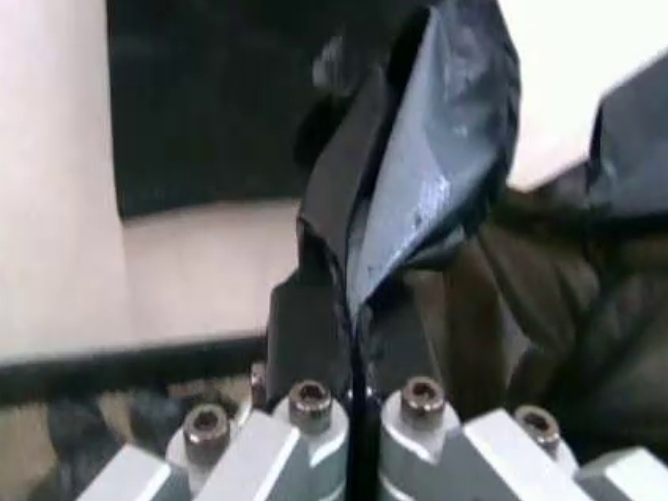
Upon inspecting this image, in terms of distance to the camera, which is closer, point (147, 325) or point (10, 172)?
point (10, 172)

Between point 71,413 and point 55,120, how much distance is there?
0.844 feet

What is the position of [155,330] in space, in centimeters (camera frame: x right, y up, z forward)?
(-19.8, -6.6, 54.8)

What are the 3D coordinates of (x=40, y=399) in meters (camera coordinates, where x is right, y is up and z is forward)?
(-0.319, -0.121, 0.524)

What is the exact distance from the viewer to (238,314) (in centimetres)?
58.4

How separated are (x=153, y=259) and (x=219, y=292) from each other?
0.08 m

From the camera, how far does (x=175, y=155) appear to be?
0.42 meters

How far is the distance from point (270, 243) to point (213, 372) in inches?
5.72

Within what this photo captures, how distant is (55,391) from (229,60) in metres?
0.34

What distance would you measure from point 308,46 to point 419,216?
1.068 ft

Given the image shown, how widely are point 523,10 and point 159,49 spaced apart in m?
0.33

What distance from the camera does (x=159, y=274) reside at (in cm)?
51.7

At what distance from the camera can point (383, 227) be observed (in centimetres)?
11.7

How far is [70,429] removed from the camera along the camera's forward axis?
1.707 feet

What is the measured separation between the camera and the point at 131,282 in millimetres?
507

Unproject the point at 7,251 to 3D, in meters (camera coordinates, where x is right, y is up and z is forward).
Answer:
(-0.297, 0.000, 0.439)

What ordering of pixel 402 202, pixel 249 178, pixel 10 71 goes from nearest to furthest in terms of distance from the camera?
pixel 402 202 < pixel 10 71 < pixel 249 178

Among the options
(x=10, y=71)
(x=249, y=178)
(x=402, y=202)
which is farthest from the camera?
(x=249, y=178)

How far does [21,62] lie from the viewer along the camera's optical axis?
371 mm

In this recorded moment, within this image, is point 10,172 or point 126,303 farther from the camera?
point 126,303

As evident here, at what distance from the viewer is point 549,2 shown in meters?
0.51

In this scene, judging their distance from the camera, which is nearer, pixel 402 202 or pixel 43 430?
pixel 402 202

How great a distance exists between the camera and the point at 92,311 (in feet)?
1.66
